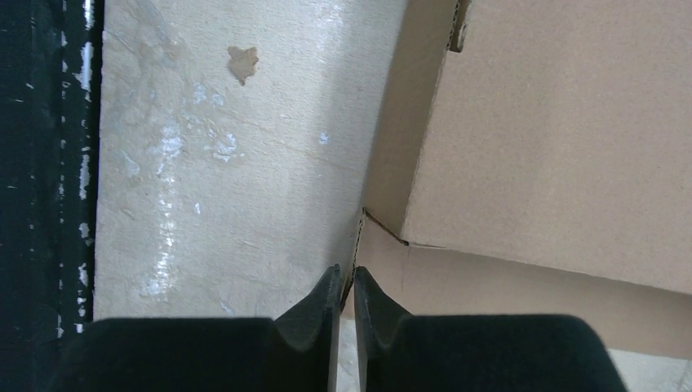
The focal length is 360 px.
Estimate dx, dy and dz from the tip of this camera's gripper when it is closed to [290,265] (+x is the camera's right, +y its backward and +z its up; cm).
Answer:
(-2.9, -2.8, -0.6)

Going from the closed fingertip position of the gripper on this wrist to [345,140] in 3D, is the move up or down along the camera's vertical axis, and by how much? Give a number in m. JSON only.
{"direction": "up", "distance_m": 0.055}

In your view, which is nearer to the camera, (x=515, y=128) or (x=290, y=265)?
(x=515, y=128)

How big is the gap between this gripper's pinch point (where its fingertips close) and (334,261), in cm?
3.3

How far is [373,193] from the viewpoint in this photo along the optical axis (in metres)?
0.16

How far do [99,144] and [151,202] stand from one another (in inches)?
1.27

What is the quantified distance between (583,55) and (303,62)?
10.9 cm

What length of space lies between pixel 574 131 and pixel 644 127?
1.11 inches

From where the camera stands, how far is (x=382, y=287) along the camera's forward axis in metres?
0.18

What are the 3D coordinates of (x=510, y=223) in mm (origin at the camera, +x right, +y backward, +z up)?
(52, -117, -7)

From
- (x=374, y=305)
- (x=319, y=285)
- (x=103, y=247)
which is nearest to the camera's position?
(x=374, y=305)

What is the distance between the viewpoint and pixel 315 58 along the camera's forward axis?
162 mm

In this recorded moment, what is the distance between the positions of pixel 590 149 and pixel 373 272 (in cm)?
10.4

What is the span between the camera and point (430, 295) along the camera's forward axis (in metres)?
0.18

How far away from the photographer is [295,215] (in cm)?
17.3

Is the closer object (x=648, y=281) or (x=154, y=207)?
(x=648, y=281)

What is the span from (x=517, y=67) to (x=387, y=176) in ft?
0.19

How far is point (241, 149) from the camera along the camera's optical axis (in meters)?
0.16

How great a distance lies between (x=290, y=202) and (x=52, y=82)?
0.356 ft

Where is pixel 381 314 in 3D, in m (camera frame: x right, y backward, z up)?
(0.007, -0.089, -0.028)

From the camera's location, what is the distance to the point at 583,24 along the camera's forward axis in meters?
0.11

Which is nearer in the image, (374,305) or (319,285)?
(374,305)

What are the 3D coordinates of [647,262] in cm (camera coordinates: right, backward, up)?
(11.2, -13.3, -2.3)

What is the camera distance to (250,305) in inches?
6.95

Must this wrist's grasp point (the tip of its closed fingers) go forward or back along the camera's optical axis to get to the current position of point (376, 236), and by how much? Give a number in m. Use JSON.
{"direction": "forward", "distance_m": 0.024}

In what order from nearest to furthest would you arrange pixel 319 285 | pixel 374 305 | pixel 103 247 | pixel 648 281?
pixel 374 305 → pixel 319 285 → pixel 648 281 → pixel 103 247

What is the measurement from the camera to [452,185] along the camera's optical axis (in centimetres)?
11.1
